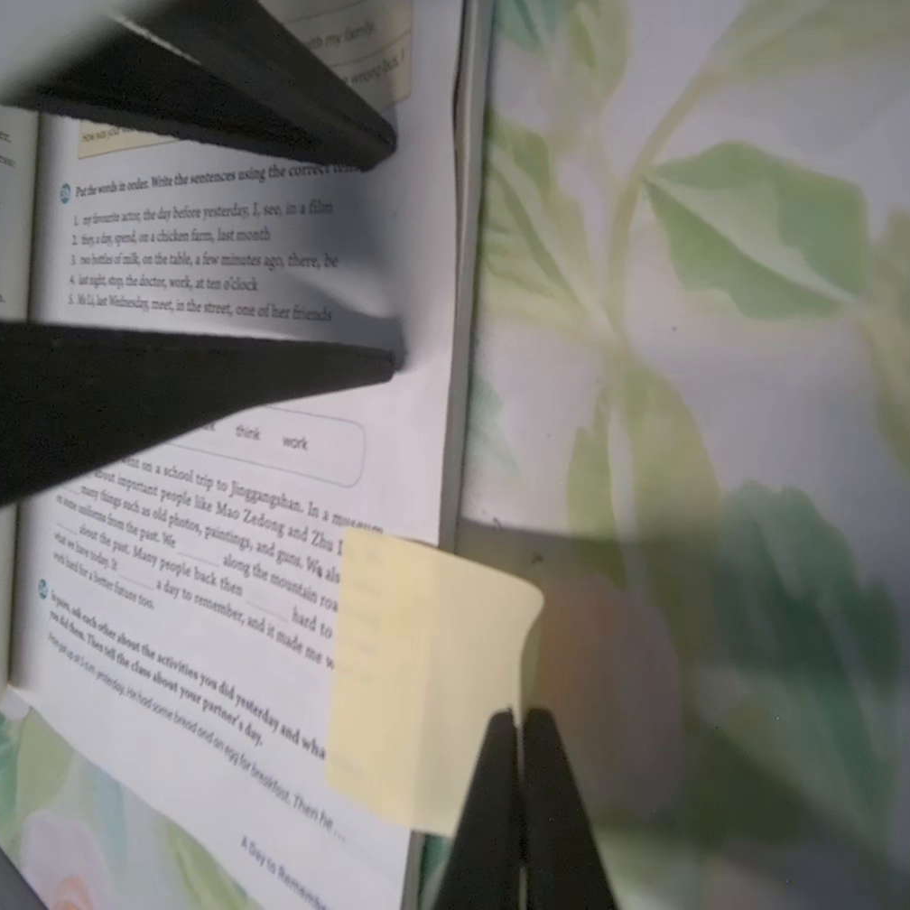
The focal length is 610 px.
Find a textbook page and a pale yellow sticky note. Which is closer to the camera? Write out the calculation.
Textbook page: at (181, 554), depth: about 15.8 cm
Pale yellow sticky note: at (434, 626), depth: about 12.1 cm
Comparison: 12.1 < 15.8
Closer: pale yellow sticky note
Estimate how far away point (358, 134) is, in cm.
11.6
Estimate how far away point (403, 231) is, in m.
0.125
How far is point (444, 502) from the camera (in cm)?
12.0
